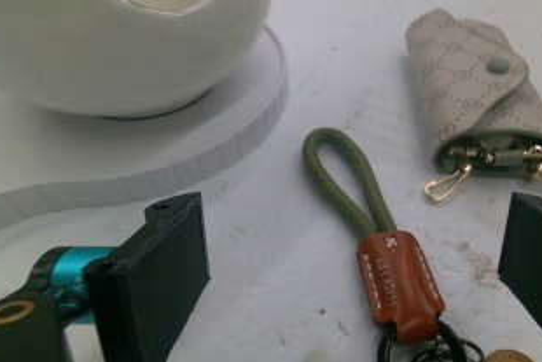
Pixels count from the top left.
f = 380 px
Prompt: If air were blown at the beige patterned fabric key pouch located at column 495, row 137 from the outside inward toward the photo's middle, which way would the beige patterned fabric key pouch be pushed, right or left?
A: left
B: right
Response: A

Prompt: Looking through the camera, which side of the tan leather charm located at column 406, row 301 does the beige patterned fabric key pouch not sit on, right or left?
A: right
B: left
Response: B

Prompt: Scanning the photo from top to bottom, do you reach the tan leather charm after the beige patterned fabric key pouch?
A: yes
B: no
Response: A

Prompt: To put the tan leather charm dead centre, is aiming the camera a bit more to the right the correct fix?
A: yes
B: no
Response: A

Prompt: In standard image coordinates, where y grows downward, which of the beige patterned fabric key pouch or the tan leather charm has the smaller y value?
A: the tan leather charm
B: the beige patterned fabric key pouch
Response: B

